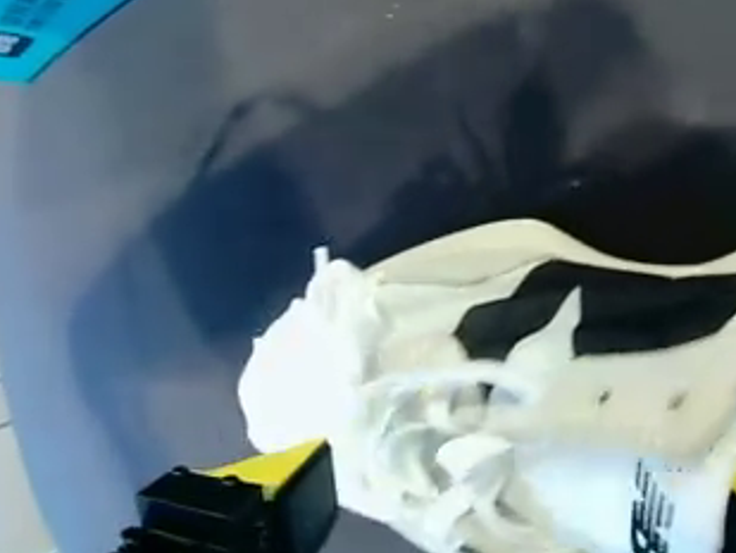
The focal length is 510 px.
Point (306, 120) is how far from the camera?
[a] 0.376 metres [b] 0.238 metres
[b]
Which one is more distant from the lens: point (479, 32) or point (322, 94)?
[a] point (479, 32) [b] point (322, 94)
[b]
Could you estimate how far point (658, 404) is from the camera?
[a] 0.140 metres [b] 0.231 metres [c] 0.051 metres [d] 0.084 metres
[d]
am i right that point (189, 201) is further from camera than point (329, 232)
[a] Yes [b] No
[a]
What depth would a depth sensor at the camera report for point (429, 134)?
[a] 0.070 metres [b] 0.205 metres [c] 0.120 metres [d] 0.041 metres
[b]
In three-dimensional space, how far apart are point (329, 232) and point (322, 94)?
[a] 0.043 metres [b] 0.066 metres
[b]
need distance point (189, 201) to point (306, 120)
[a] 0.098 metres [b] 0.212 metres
[a]
